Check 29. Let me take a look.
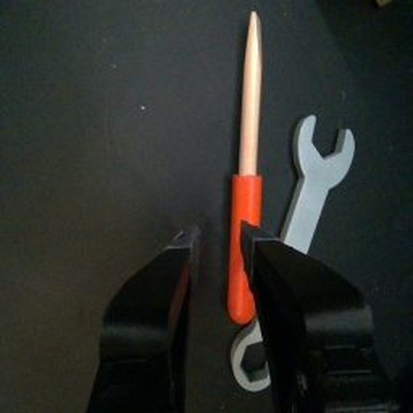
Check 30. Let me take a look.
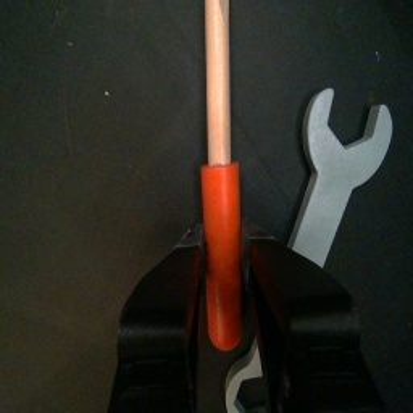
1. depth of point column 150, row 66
about 10.9 cm
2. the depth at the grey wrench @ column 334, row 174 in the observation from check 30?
about 11.8 cm
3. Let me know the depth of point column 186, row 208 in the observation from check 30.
about 11.9 cm
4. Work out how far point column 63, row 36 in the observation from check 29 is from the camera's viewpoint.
about 14.0 cm
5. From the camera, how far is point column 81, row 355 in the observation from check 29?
about 15.8 cm
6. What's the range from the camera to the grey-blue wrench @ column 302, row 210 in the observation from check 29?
about 17.1 cm
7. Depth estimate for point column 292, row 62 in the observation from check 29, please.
about 16.5 cm
